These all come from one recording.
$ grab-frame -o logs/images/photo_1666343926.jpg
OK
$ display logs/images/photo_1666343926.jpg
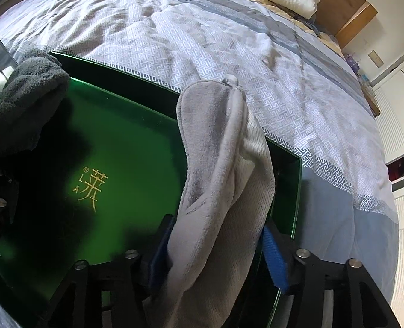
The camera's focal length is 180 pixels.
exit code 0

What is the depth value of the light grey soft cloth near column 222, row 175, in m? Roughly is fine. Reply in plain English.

I'd say 0.09 meters.

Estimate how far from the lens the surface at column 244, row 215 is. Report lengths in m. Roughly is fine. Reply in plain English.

Approximately 0.11 meters.

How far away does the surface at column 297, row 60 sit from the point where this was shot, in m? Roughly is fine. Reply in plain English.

0.32 meters from the camera.

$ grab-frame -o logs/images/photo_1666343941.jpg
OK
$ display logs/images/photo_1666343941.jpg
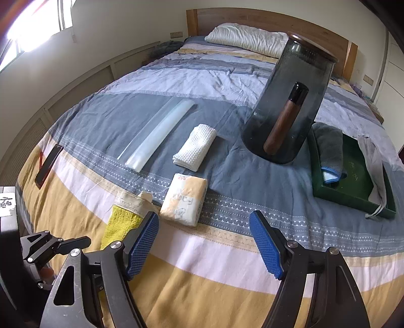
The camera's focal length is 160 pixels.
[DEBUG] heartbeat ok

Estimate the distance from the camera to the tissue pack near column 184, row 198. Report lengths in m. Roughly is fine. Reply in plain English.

0.22 meters.

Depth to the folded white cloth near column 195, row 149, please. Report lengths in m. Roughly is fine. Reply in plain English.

0.28 meters, roughly.

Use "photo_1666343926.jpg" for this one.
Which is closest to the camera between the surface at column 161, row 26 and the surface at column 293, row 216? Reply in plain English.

The surface at column 293, row 216 is closest.

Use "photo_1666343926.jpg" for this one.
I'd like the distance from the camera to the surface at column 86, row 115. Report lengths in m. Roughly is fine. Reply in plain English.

The depth is 0.14 meters.

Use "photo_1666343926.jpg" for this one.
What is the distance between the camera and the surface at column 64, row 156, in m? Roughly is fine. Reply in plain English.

The depth is 0.12 meters.

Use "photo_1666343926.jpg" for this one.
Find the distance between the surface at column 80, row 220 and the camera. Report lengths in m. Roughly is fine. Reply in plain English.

Its depth is about 0.11 meters.

